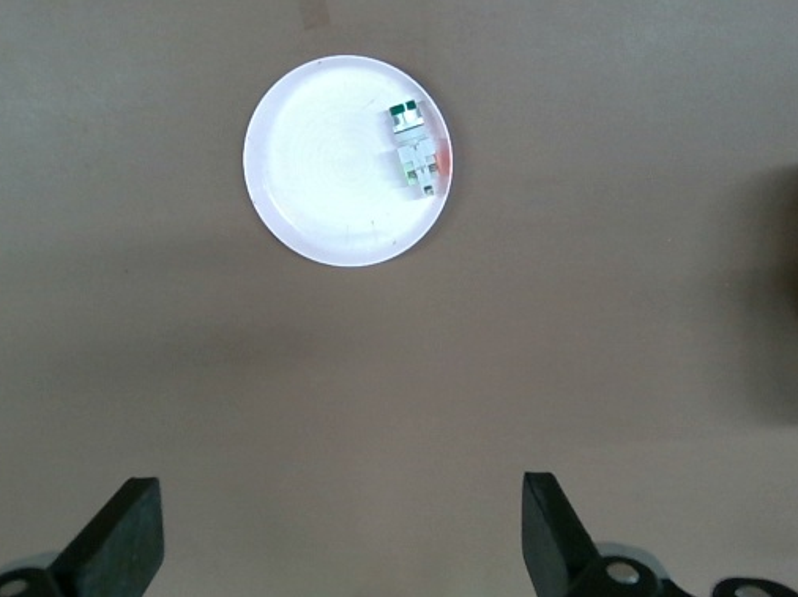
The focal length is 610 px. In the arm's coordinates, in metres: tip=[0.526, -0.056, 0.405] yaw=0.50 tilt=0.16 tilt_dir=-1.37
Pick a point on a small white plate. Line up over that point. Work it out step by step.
Small white plate: pixel (328, 191)
Going straight down, the gripper lands at: (393, 219)
Offset right in the image ≈ -0.059 m
Offset up in the image ≈ 0.027 m
Image right, in the arm's axes = (cos(yaw), sin(yaw)) = (cos(0.50), sin(0.50)) = (0.878, 0.479)
Image up, in the arm's axes = (-sin(yaw), cos(yaw)) = (-0.479, 0.878)
Move = offset right · image right + offset up · image up = -0.059 · (0.878, 0.479) + 0.027 · (-0.479, 0.878) = (-0.065, -0.005) m
Goal = tip + move = (0.526, -0.056) + (-0.065, -0.005) = (0.461, -0.061) m
Length of the move = √((-0.065)² + (-0.005)²) = 0.065 m
Already lined up (within 0.02 m)? 0.065 ≥ 0.02, so no
